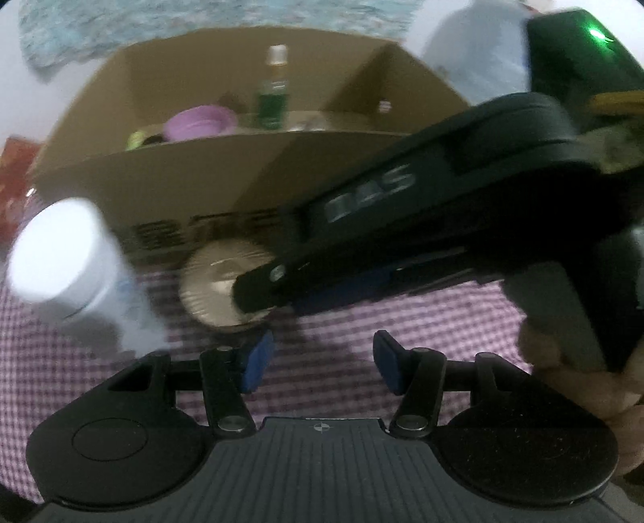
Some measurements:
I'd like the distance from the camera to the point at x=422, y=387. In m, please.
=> 0.079 metres
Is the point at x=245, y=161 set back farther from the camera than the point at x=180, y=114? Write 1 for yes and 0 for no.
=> 0
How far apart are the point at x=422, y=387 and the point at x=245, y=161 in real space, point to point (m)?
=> 0.125 metres
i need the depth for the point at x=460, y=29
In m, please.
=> 0.725 metres
